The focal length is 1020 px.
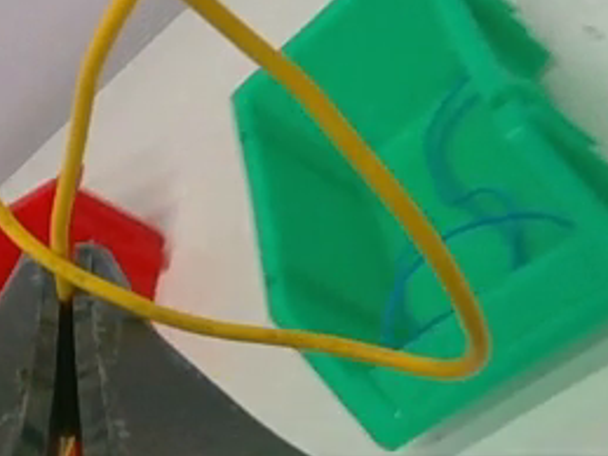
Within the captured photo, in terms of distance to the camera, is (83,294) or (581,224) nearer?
(83,294)

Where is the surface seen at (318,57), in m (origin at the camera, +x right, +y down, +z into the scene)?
(0.005, -0.080, 0.482)

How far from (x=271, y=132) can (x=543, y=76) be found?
4.74 inches

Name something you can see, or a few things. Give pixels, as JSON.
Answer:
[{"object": "yellow cable", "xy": [207, 24]}]

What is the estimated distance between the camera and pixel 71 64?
82.4 cm

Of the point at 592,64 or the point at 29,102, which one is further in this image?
the point at 29,102

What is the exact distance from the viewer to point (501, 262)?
43.9 centimetres

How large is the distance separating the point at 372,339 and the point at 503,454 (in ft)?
0.213

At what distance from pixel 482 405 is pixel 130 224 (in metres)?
0.269

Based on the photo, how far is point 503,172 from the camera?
45.9 centimetres

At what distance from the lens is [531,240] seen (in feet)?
1.419

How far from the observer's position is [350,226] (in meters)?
0.480

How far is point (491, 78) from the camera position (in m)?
0.374

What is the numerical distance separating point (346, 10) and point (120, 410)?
15.59 inches

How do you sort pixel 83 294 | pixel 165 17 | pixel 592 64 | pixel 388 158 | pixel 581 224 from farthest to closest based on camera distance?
pixel 165 17 → pixel 388 158 → pixel 592 64 → pixel 581 224 → pixel 83 294

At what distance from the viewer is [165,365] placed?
9.9cm

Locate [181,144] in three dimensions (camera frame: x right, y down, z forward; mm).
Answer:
(-84, -56, 683)

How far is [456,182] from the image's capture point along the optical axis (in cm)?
47.9
